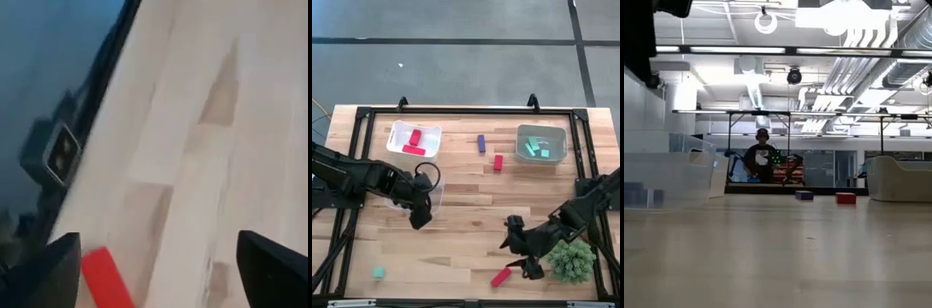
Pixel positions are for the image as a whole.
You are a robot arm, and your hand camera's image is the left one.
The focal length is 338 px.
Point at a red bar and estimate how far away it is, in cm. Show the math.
Position in the image: (111, 299)
Edges: (97, 306), (128, 293)
Span in the image = sqrt((128 - 97)**2 + (306 - 293)**2) = 34 px
Actual span ~ 2.6 cm
Depth = focal length * actual span / span in the image = 338 * 2.6 / 34 = 25.8 cm
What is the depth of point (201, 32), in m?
0.370
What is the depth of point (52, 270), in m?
0.079
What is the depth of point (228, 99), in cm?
32.4
